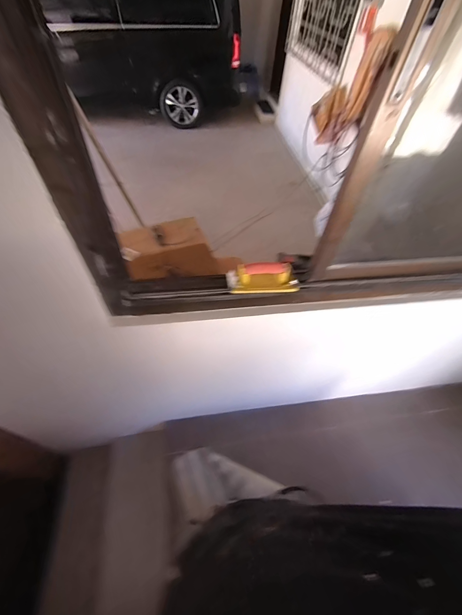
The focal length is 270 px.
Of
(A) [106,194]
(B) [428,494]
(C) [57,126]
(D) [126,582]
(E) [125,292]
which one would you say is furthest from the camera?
(A) [106,194]

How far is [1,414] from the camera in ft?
3.870

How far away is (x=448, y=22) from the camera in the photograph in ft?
5.907

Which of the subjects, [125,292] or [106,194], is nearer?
[125,292]

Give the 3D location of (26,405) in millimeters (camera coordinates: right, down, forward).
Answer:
(-982, 468, 1256)

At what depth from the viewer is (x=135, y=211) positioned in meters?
2.453

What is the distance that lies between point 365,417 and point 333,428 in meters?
0.205

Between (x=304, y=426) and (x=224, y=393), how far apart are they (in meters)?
0.520

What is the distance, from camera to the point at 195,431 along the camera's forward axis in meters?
1.404

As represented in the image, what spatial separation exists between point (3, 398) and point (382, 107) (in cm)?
163.4

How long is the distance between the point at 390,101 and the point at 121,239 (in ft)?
4.797

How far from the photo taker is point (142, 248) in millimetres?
1569

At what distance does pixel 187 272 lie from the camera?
60.46 inches

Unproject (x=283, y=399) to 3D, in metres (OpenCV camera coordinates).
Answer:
(0.324, 0.571, 1.630)

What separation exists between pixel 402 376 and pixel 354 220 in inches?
48.39

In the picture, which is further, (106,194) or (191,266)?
(106,194)

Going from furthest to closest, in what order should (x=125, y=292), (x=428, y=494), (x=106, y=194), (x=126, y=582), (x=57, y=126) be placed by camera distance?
(x=106, y=194) → (x=428, y=494) → (x=126, y=582) → (x=125, y=292) → (x=57, y=126)

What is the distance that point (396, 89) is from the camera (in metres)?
0.444

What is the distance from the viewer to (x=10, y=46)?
1.070ft

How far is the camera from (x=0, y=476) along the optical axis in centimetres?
133.7

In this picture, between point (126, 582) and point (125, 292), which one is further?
point (126, 582)

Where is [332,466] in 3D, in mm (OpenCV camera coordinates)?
(583, 918, 1519)

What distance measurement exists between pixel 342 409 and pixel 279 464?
1.664ft
